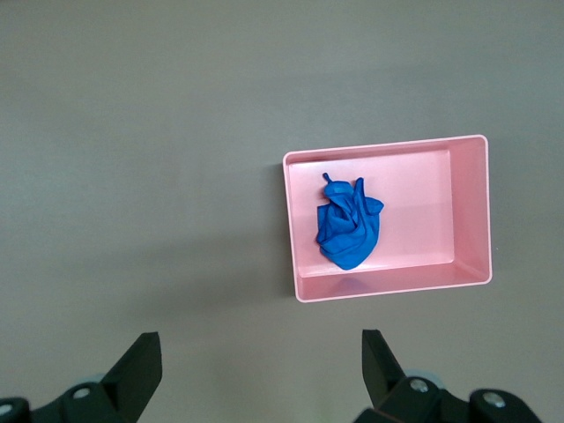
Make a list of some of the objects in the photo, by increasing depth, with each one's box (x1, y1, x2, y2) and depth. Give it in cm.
1. blue cloth: [316, 174, 384, 270], 59.1 cm
2. pink plastic bin: [284, 135, 492, 302], 64.0 cm

